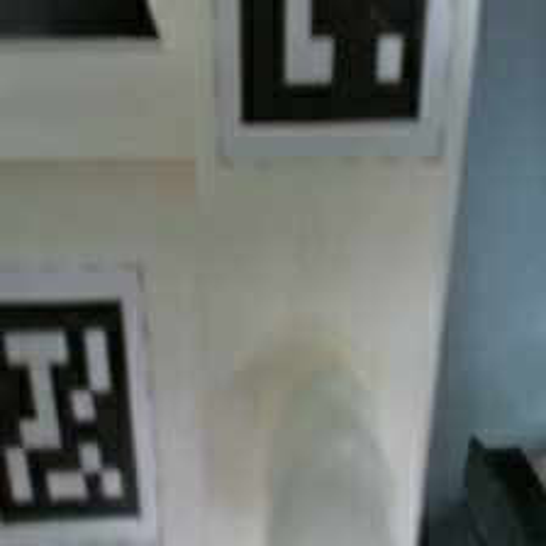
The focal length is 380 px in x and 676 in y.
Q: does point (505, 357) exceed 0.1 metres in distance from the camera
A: yes
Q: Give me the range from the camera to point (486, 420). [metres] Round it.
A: approx. 0.19 metres
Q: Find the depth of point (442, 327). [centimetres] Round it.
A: approx. 17 centimetres
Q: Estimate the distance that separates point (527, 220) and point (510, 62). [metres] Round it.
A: approx. 0.04 metres
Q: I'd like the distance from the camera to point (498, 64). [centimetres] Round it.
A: approx. 15 centimetres
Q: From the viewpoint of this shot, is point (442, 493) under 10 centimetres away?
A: no
